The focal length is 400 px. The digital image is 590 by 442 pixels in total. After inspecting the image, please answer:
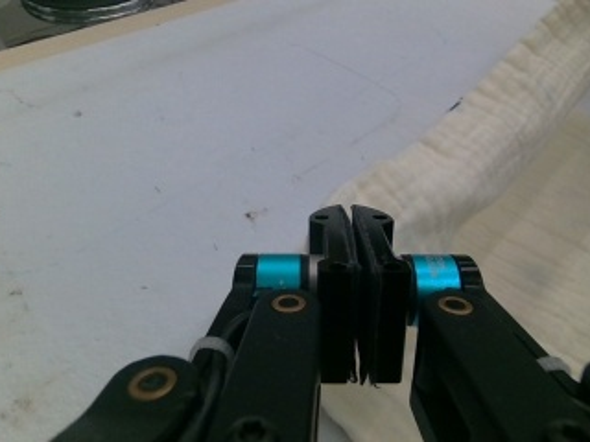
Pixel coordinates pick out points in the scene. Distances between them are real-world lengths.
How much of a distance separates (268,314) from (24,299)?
0.167 meters

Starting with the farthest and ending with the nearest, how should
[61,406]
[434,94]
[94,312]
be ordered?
[434,94] → [94,312] → [61,406]

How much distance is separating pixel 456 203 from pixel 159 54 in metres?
0.283

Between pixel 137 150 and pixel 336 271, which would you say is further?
pixel 137 150

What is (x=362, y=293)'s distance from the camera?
8.6 centimetres

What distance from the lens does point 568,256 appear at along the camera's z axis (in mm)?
211

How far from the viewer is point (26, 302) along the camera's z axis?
185 mm

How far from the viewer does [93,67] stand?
1.065 ft

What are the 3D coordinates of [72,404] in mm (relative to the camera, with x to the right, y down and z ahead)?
(-85, 71, 156)

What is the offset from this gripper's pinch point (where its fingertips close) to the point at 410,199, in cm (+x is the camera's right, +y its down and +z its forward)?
(3.7, -1.7, 5.9)

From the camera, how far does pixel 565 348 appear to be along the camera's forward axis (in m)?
0.176

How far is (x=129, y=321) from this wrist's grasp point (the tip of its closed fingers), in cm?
11.5

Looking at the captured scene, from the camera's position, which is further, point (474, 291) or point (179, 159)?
point (179, 159)

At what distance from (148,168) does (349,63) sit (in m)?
0.198

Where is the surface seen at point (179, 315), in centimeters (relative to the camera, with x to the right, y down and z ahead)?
(-5.2, 4.3, 18.2)

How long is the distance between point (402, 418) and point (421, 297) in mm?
99

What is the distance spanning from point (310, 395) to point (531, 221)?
0.729ft

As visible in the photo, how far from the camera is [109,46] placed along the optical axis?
0.349 meters

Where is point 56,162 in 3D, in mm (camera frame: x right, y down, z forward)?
(-145, -35, 247)

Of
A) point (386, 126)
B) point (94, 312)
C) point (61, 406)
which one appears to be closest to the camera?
point (61, 406)

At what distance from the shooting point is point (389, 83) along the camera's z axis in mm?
325

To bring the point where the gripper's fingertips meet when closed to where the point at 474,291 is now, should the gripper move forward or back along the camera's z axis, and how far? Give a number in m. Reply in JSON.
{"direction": "back", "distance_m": 0.035}

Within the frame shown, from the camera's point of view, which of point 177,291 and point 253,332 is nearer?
point 253,332

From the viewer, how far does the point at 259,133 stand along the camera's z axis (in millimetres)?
274

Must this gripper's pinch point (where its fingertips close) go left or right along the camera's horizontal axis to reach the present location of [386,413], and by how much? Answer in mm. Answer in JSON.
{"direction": "right", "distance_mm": 23}

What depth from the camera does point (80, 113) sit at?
283 mm

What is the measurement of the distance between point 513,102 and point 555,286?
0.097 m
